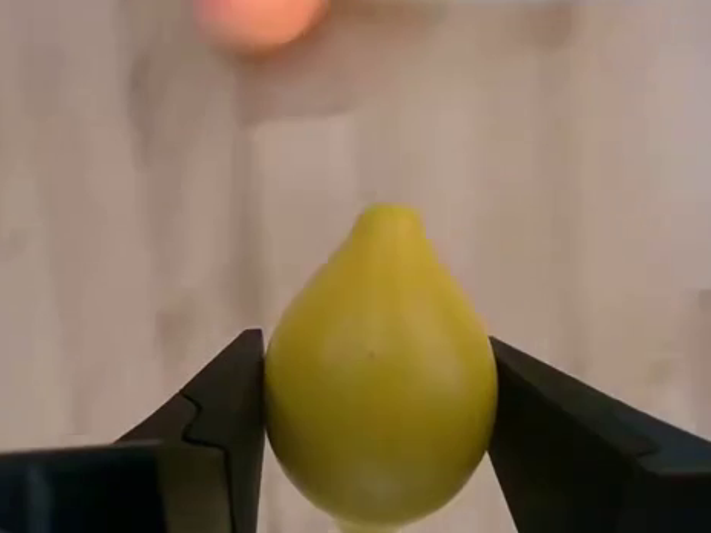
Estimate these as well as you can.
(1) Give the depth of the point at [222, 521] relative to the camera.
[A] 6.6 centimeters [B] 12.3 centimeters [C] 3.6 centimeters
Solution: [A] 6.6 centimeters
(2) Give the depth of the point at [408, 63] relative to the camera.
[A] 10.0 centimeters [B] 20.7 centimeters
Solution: [B] 20.7 centimeters
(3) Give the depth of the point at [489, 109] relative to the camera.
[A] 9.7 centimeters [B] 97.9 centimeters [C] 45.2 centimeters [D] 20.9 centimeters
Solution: [D] 20.9 centimeters
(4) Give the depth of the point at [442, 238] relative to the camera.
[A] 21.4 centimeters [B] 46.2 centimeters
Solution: [A] 21.4 centimeters
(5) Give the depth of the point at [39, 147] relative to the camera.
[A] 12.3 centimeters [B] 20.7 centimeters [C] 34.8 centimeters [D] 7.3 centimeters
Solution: [B] 20.7 centimeters
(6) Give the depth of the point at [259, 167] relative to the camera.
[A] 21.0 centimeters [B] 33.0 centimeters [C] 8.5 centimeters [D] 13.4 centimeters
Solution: [A] 21.0 centimeters
